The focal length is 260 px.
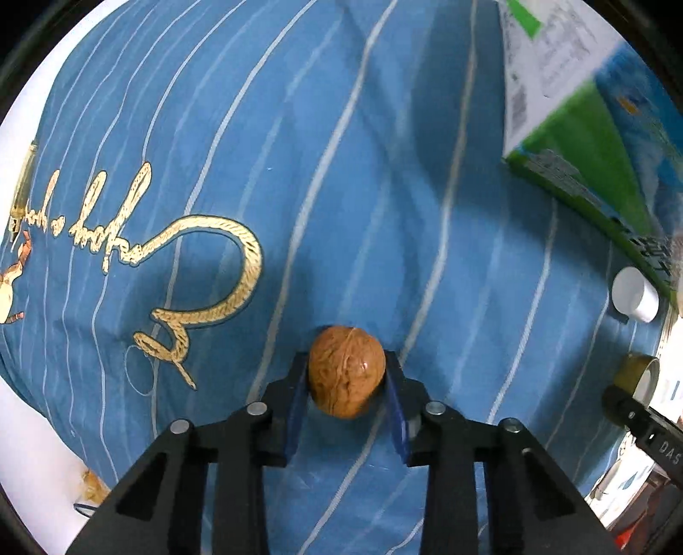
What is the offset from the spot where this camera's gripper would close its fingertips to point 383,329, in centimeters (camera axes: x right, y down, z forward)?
(1.7, -1.8, -2.5)

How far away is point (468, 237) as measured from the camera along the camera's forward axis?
102mm

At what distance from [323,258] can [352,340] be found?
0.115 feet

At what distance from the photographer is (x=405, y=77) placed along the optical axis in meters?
0.099

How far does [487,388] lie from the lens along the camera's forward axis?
10.4 centimetres

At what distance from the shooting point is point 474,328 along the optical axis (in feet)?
0.338

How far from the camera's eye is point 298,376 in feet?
0.308

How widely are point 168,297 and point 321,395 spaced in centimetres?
8.8

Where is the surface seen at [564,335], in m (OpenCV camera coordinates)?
(0.117, 0.025, 0.100)

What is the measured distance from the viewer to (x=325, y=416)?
0.110 metres

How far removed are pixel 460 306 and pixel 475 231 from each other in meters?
0.033

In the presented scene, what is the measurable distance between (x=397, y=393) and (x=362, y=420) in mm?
37

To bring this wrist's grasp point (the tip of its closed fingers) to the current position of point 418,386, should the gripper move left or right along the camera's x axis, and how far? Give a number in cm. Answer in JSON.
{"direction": "right", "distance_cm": 2.7}

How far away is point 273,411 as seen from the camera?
0.242ft

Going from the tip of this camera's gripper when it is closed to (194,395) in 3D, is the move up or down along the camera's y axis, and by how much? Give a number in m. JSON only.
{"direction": "down", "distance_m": 0.020}

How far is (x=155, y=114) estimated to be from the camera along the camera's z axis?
10.5cm

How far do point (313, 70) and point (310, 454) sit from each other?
0.643 ft

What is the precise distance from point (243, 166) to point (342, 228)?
0.056 m

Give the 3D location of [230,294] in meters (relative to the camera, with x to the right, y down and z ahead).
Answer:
(-0.050, 0.003, 0.109)

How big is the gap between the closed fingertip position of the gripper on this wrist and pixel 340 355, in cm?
3.6

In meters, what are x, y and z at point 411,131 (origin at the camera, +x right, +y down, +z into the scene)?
(0.031, -0.071, 0.101)

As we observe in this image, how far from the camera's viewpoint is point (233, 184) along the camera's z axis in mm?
106
